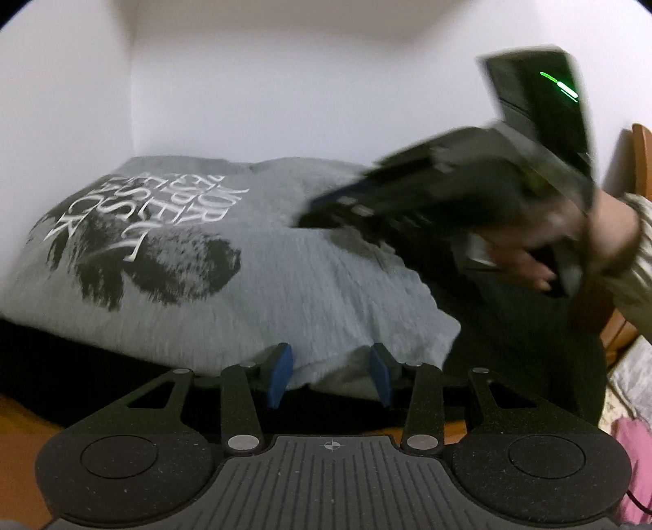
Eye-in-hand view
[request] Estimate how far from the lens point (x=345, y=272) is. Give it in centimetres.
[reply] 18.0 centimetres
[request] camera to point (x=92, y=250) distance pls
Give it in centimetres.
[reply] 16.8 centimetres
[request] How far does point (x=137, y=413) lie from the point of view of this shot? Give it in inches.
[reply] 2.4 inches
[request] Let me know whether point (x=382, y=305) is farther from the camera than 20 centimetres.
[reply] no
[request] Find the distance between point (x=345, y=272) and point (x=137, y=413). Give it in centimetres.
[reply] 13.7 centimetres
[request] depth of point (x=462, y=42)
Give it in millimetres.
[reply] 307 millimetres
